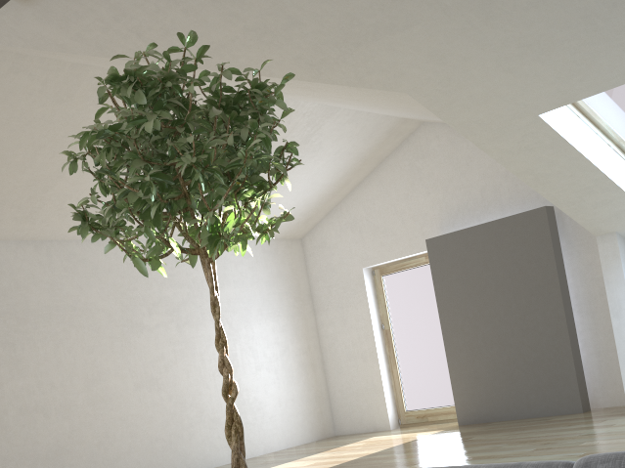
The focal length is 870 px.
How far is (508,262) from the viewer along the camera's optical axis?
31.4 feet

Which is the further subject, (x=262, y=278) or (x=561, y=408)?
(x=262, y=278)

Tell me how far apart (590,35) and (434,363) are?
6024mm

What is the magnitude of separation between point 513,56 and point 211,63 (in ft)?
6.78

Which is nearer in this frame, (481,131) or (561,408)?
(481,131)

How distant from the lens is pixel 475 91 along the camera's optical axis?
20.5 feet

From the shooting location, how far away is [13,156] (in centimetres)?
791

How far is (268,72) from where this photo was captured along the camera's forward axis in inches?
248

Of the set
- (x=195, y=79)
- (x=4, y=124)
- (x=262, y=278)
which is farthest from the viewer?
(x=262, y=278)

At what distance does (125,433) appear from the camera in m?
9.40

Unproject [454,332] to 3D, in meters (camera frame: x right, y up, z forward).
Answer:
(1.66, -1.15, 10.04)

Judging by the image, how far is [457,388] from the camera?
10002 millimetres

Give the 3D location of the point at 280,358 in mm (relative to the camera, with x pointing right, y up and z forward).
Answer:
(-426, -1628, 11321)

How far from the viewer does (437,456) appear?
291 inches

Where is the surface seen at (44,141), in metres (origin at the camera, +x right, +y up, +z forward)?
(-2.36, 0.80, 7.91)

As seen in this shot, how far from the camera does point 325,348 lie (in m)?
11.9

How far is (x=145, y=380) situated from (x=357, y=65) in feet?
16.7

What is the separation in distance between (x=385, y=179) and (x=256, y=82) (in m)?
8.38

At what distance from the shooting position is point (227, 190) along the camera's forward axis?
278cm

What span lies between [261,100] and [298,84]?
4.01m

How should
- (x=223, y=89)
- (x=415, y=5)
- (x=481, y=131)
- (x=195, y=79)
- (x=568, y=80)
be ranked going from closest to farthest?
(x=195, y=79) → (x=223, y=89) → (x=415, y=5) → (x=568, y=80) → (x=481, y=131)

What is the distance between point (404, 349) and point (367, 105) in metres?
3.88
